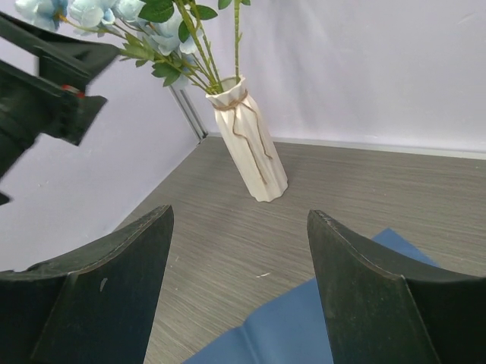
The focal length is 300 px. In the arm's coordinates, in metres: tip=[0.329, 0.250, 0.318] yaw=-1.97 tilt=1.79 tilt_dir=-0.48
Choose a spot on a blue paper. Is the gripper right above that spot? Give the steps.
Blue paper: pixel (304, 325)
Going straight down, the gripper lands: below the picture
Error right in the picture ≈ -0.026 m
Error up in the picture ≈ 0.091 m
Picture right, in the arm's axes = (cos(yaw), sin(yaw)) = (cos(-1.97), sin(-1.97)) = (-0.389, -0.921)
Picture up, in the arm's axes = (-sin(yaw), cos(yaw)) = (0.921, -0.389)
Move = error right × picture right + error up × picture up = -0.026 × (-0.389, -0.921) + 0.091 × (0.921, -0.389) = (0.094, -0.011) m
New position = tip + move = (0.329, 0.250) + (0.094, -0.011) = (0.423, 0.239) m
Length of the move = √(0.094² + (-0.011)²) = 0.095 m
Lined up (within 0.02 m)? 0.095 ≥ 0.02, so no
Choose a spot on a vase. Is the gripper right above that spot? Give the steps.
Vase: pixel (250, 143)
Going straight down, the gripper lands: below the picture
Error right in the picture ≈ -0.043 m
Error up in the picture ≈ 0.333 m
Picture right, in the arm's axes = (cos(yaw), sin(yaw)) = (cos(-1.97), sin(-1.97)) = (-0.389, -0.921)
Picture up, in the arm's axes = (-sin(yaw), cos(yaw)) = (0.921, -0.389)
Move = error right × picture right + error up × picture up = -0.043 × (-0.389, -0.921) + 0.333 × (0.921, -0.389) = (0.323, -0.090) m
New position = tip + move = (0.329, 0.250) + (0.323, -0.090) = (0.652, 0.160) m
Length of the move = √(0.323² + (-0.090)²) = 0.335 m
Lined up (within 0.02 m)? 0.335 ≥ 0.02, so no
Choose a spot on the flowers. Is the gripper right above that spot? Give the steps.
Flowers: pixel (164, 30)
Going straight down, the gripper lands: below the picture
Error right in the picture ≈ -0.076 m
Error up in the picture ≈ 0.287 m
Picture right, in the arm's axes = (cos(yaw), sin(yaw)) = (cos(-1.97), sin(-1.97)) = (-0.389, -0.921)
Picture up, in the arm's axes = (-sin(yaw), cos(yaw)) = (0.921, -0.389)
Move = error right × picture right + error up × picture up = -0.076 × (-0.389, -0.921) + 0.287 × (0.921, -0.389) = (0.294, -0.042) m
New position = tip + move = (0.329, 0.250) + (0.294, -0.042) = (0.623, 0.208) m
Length of the move = √(0.294² + (-0.042)²) = 0.297 m
Lined up (within 0.02 m)? 0.297 ≥ 0.02, so no
